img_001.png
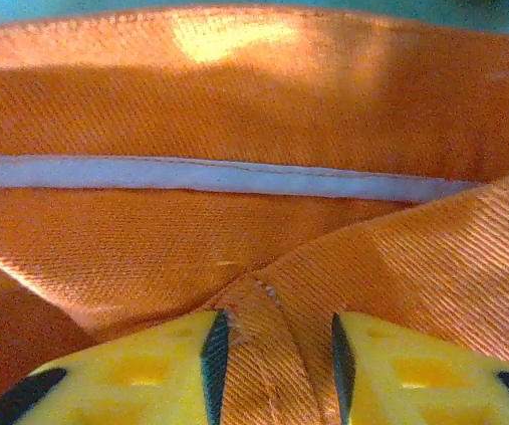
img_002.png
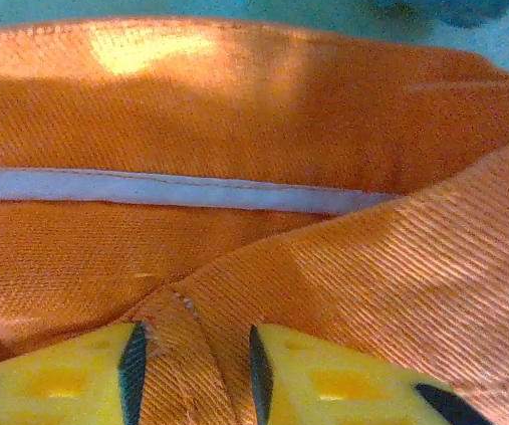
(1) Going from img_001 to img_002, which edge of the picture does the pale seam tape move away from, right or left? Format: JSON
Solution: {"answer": "right"}
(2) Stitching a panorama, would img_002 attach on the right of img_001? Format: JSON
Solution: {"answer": "yes"}
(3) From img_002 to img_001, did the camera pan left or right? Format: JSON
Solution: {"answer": "left"}
